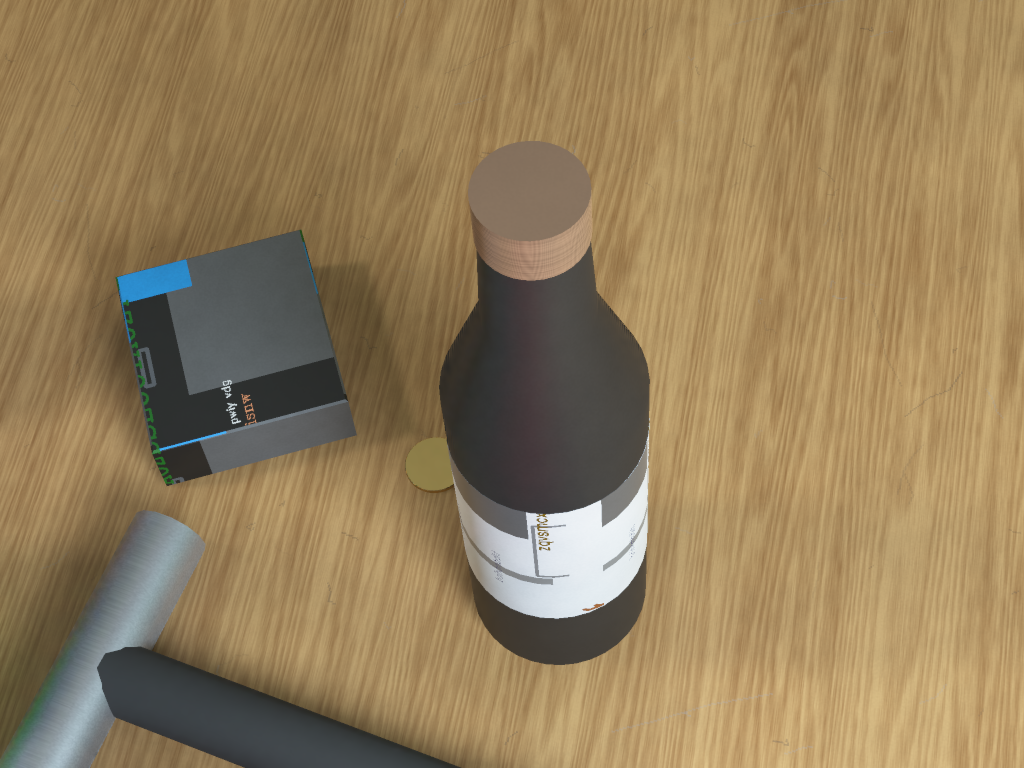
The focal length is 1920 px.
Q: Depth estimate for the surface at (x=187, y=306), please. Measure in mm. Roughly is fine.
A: 699 millimeters
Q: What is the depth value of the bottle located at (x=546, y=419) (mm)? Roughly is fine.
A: 517 millimeters
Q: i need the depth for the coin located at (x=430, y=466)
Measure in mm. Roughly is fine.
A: 688 millimeters
